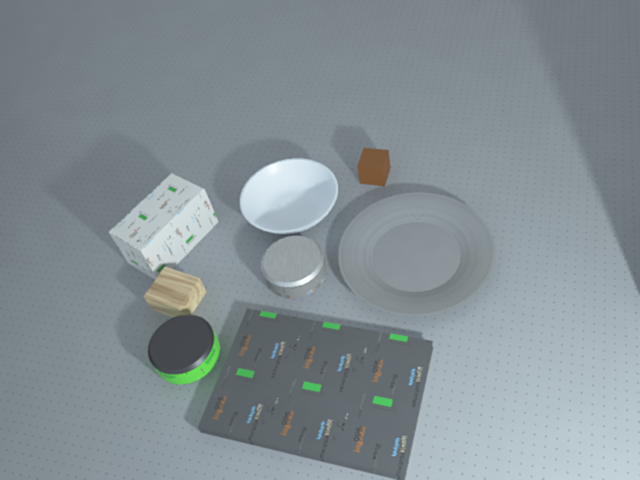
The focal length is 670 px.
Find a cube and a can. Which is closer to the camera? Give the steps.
Cube: at (374, 166), depth: about 95.6 cm
Can: at (184, 349), depth: about 81.5 cm
Compare the depths: 81.5 < 95.6
Closer to the camera: can
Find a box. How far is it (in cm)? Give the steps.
Position in the image: (164, 226)
Opposite edges: (128, 261), (204, 190)
Apparent size = sqrt((204 - 128)^2 + (261 - 190)^2) = 104 px
True size: about 14.6 cm
Depth = focal length * true size / apparent size = 670 * 14.6 / 104 = 94.1 cm
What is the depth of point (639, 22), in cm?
112.5
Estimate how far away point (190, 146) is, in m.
1.105
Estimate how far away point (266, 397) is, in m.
0.779
